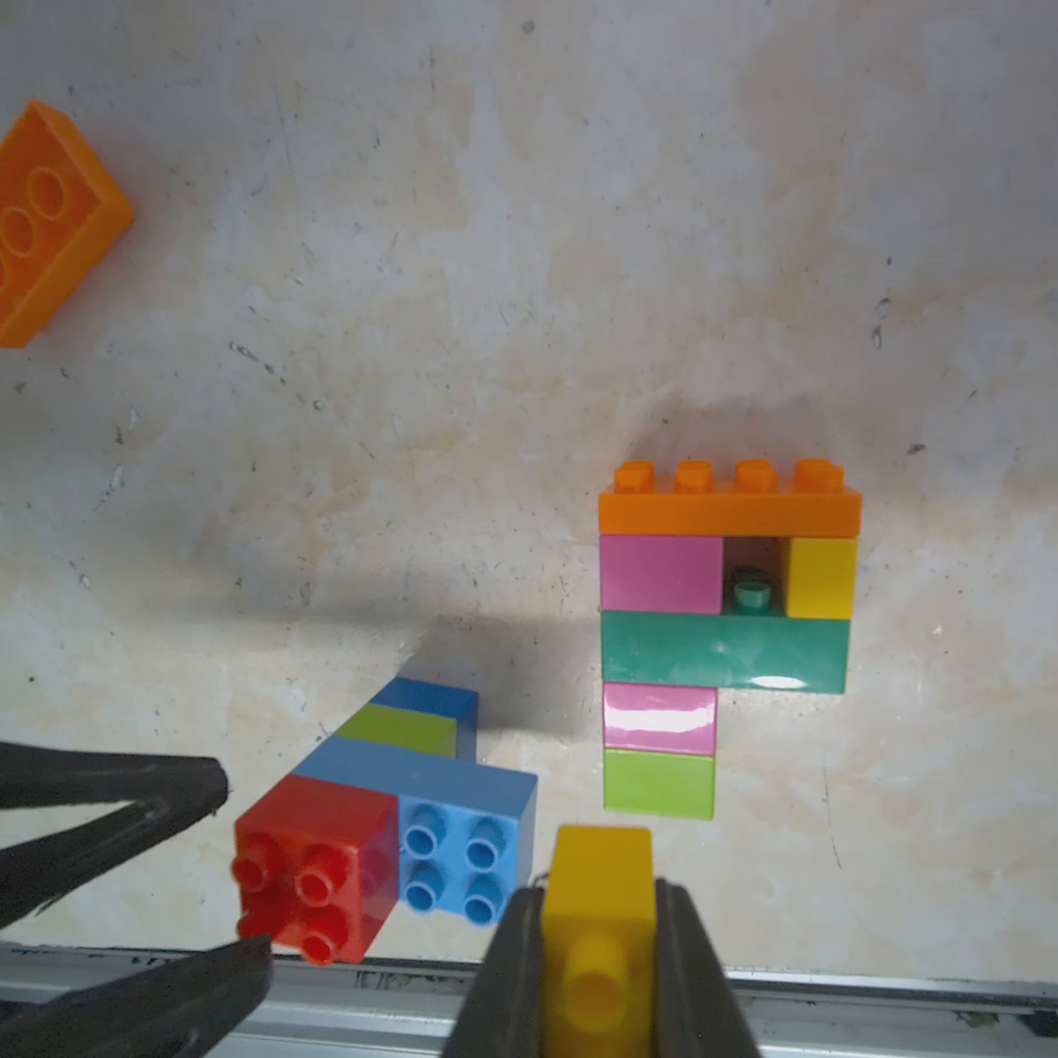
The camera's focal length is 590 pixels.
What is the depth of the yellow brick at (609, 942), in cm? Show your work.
Actual span: about 1.4 cm
Endpoints: (543, 942), (654, 942)
Span in pixels = 654 - 543 = 111 px
Depth = focal length * actual span / span in pixels = 590 * 1.4 / 111 = 7.4 cm
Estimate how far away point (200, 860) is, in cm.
24.4
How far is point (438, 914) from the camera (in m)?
0.23
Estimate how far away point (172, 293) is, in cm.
18.5
